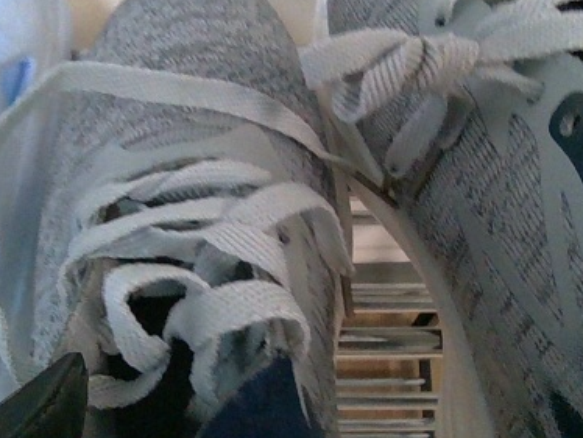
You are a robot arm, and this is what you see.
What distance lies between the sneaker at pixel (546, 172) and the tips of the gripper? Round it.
0.06 m from the fingertips.

